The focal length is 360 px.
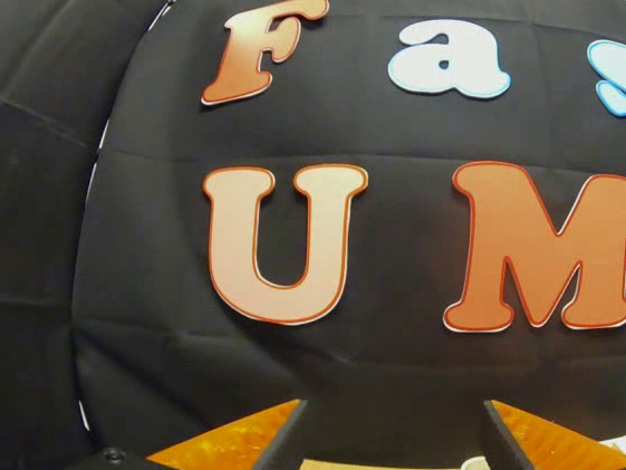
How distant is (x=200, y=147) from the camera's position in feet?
2.289

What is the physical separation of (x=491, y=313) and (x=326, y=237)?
32.1 centimetres

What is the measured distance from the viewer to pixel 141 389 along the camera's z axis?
71.7 centimetres

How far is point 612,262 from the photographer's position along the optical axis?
1.588 feet

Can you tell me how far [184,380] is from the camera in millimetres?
706

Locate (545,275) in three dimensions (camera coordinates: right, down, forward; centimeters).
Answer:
(39.4, 8.0, 51.6)

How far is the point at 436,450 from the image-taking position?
591 mm

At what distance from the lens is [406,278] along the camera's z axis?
1.898ft

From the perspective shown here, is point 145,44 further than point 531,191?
Yes

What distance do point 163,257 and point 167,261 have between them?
1.4 cm

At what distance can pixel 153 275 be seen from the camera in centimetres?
70.0

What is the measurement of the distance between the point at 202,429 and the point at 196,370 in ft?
0.672

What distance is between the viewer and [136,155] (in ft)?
2.357

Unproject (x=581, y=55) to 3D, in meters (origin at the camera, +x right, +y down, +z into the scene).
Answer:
(0.540, -0.450, 0.507)

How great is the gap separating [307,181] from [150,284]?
412 mm

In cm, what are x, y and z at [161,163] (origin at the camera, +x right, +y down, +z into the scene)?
(-33.5, -17.1, 71.5)

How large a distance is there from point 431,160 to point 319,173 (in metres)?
0.193

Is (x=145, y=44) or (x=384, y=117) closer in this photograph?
(x=384, y=117)

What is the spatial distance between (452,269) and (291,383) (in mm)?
407

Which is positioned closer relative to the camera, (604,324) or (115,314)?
(604,324)

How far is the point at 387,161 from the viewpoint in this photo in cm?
58.3
